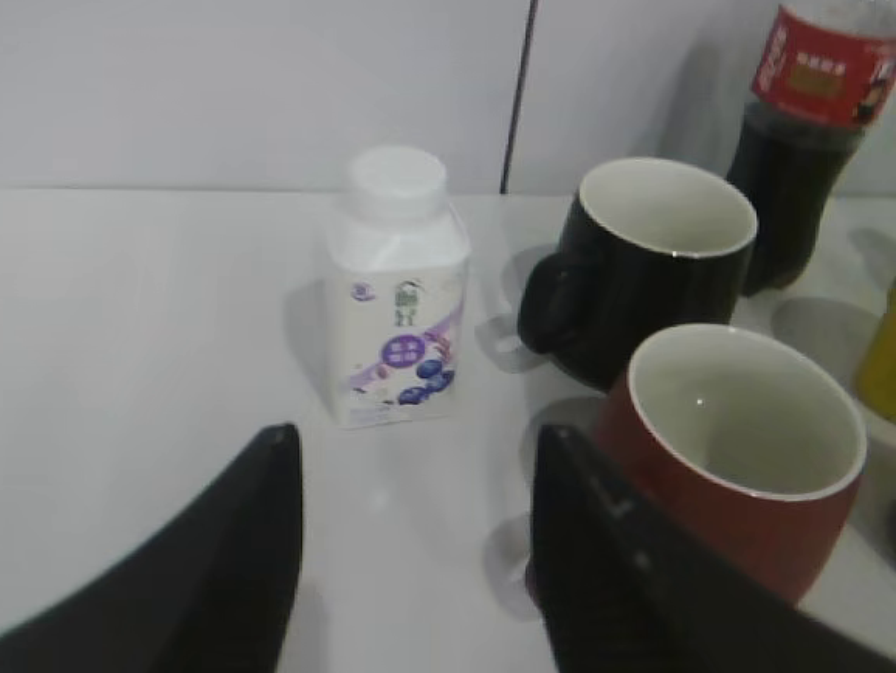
On the screen, which way vertically is the red cup at pixel (726, 424) from the black mug at pixel (653, 255)? Up or down? Answer: Down
which way must the red cup at pixel (726, 424) travel sideways to end up centred in the photo? Answer: Left
Can you confirm whether the black mug at pixel (653, 255) is wider than 3.6 cm? Answer yes or no. Answer: Yes
